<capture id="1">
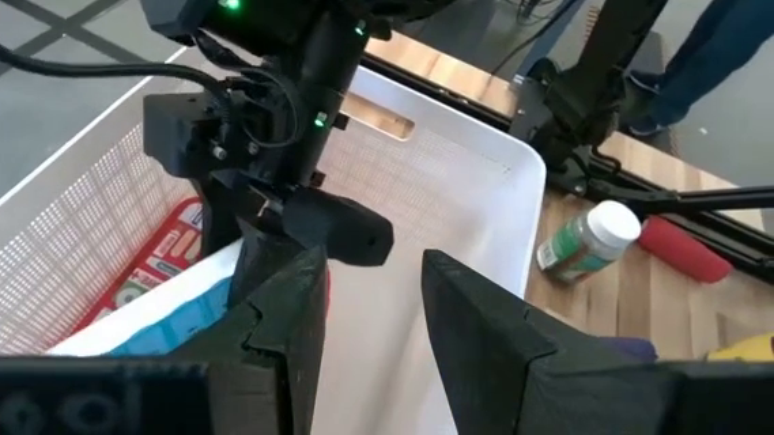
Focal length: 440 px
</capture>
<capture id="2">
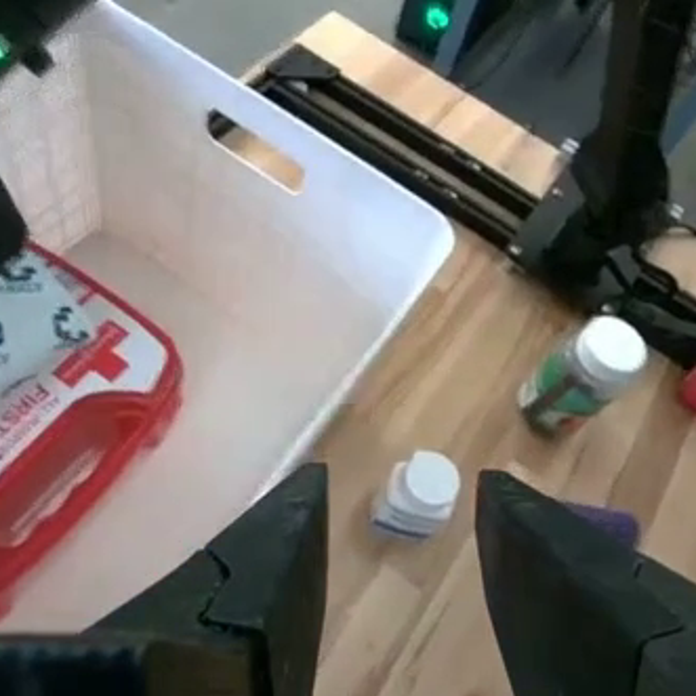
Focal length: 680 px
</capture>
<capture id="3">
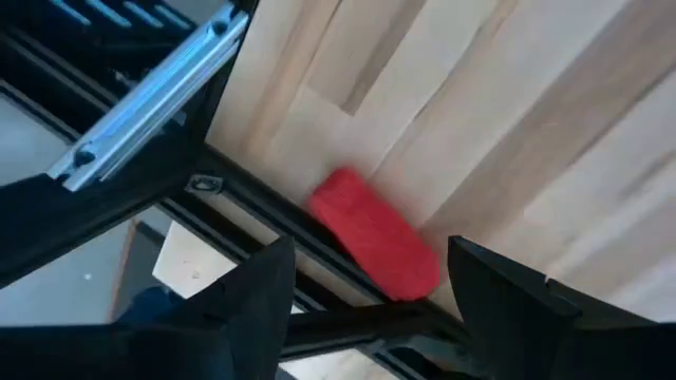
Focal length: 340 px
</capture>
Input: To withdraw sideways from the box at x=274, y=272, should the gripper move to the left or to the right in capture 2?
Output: right
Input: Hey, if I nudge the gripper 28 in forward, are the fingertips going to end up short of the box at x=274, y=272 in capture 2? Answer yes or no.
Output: No
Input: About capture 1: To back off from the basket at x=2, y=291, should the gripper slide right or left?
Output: right
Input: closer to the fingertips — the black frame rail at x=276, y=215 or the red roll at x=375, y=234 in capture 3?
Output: red roll
